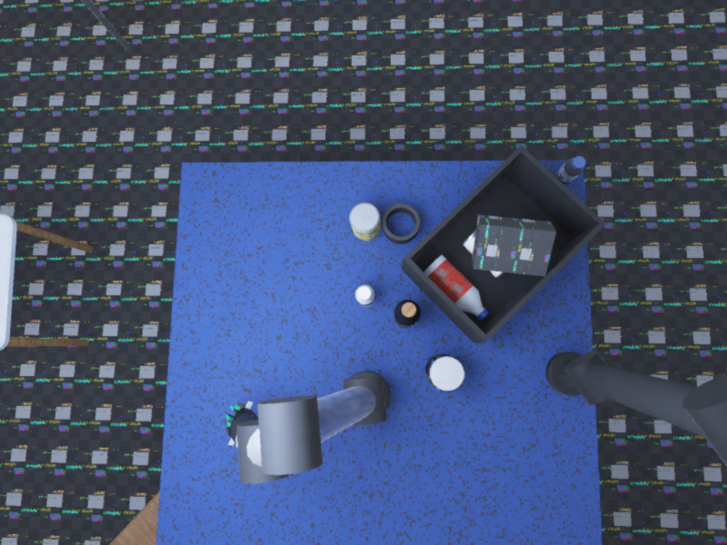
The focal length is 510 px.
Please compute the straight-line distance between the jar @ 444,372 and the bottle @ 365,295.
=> The distance is about 0.25 m.
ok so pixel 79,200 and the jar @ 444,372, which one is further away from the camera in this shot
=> That would be pixel 79,200.
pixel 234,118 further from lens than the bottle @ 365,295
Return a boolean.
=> true
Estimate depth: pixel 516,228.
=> It's roughly 1.08 m from the lens.
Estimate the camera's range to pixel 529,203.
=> I'd say 1.32 m.
